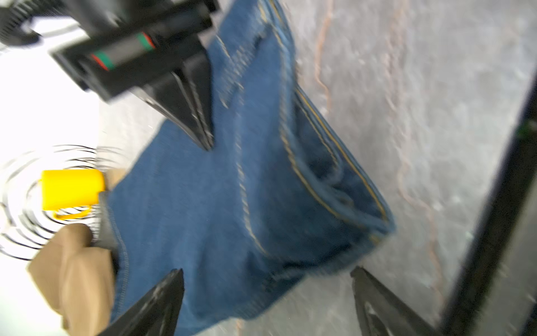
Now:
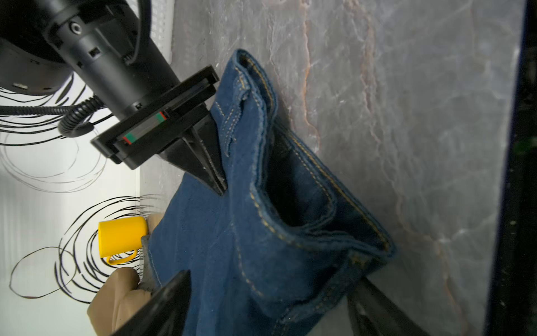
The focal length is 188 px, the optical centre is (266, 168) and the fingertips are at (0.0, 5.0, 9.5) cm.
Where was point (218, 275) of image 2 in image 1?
[204, 231]
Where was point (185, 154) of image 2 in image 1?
[174, 94]
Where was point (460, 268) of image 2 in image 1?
[446, 231]
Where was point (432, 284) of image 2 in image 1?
[418, 245]
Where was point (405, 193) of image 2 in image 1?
[411, 162]
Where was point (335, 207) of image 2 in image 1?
[342, 171]
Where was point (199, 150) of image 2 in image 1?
[189, 95]
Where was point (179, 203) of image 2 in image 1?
[153, 156]
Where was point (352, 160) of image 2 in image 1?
[362, 126]
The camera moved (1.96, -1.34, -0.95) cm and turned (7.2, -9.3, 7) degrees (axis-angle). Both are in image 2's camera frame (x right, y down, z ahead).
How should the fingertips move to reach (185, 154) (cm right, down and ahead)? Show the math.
In image 1: (174, 94)
Lens distortion: small, but non-square pixels can throw off triangulation
Estimated depth ≈ 15.3 cm
Right of the camera = (x - centre x) × depth / focal length = (185 - 266) × 15.3 / 188 = -6.6 cm
Down from the camera = (y - centre y) × depth / focal length = (154 - 168) × 15.3 / 188 = -1.1 cm
From the fingertips = (right, down, depth) - fingertips = (-6.6, -1.1, 15.3) - (0.0, 5.0, 9.5) = (-6.6, -6.1, 5.8) cm
Between the fingers? no
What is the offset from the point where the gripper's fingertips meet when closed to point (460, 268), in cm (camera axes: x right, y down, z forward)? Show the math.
In image 1: (446, 231)
Lens distortion: small
Without the rotation = (446, 231) rotated by (-7.2, 9.3, -7) degrees = (539, 244)
Shift in x = 539 - 460 = 79 px
Pixels from centre = 539 - 266 = 273 px
Depth = (focal length × move right - pixels from centre × move ahead) / shift = (188 × 1.96 - 273 × (-0.95)) / 79 = (368.48 - (-259.35)) / 79 = 627.83 / 79 = 7.9 cm
Right of the camera ≈ 8.2 cm
Down from the camera ≈ 4.0 cm
From the fingertips = (right, down, depth) - fingertips = (8.2, 4.0, 7.9) - (0.0, 5.0, 9.5) = (8.2, -1.0, -1.6) cm
Between the fingers? no
